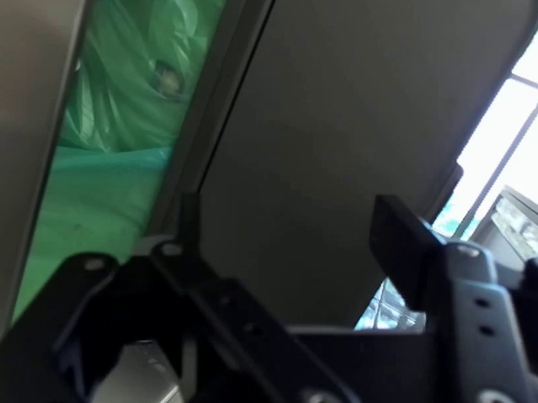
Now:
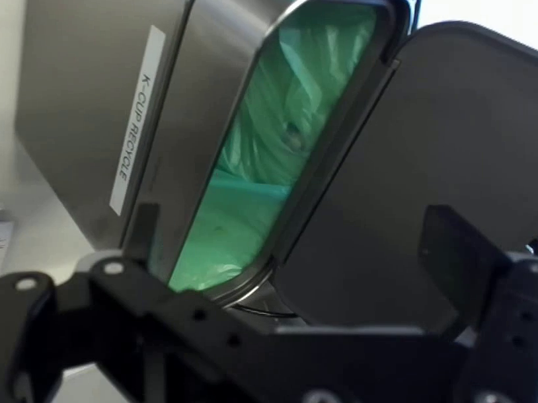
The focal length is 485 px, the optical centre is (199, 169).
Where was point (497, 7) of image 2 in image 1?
hidden
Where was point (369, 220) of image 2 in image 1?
[276, 171]
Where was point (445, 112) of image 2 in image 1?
[355, 7]
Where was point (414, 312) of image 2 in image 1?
[340, 278]
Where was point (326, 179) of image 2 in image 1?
[217, 126]
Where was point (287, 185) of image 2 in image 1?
[166, 146]
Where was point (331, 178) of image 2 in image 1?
[223, 123]
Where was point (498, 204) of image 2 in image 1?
[425, 117]
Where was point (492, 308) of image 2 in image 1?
on the gripper
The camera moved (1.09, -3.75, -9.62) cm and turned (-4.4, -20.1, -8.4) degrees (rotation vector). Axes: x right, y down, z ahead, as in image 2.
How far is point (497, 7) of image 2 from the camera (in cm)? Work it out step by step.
In image 1: hidden, so can't triangulate
Depth by eye ≈ 83.6 cm
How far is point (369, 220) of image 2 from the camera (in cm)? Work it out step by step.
In image 1: (276, 171)
Lens distortion: small
Without the rotation = (276, 171) rotated by (4.4, 20.1, 8.4) degrees = (471, 158)
Shift in x = 471 − 369 = 102 px
Pixels from centre = 471 − 199 = 272 px
Depth = (focal length × move right − pixels from centre × move ahead) ÷ shift = (485 × 1.09 − 272 × (-9.62)) ÷ 102 = (528.65 − (-2616.64)) ÷ 102 = 3145.29 ÷ 102 = 30.8 cm
